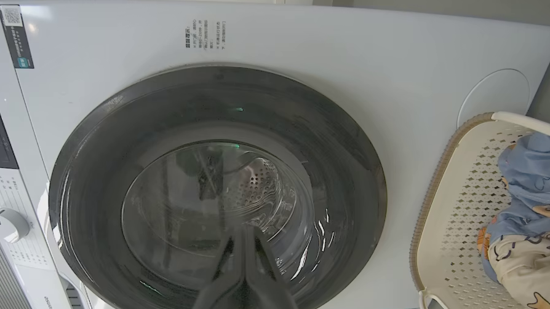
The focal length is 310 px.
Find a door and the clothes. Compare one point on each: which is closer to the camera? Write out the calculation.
Door: pixel (87, 209), depth ≈ 40.5 cm
Clothes: pixel (542, 174), depth ≈ 30.6 cm
Compare the depths: 30.6 < 40.5
Answer: clothes
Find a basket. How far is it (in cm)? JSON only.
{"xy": [448, 209], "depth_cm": 45.2}
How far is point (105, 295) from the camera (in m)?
0.486
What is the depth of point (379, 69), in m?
0.361
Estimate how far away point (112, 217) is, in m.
0.434
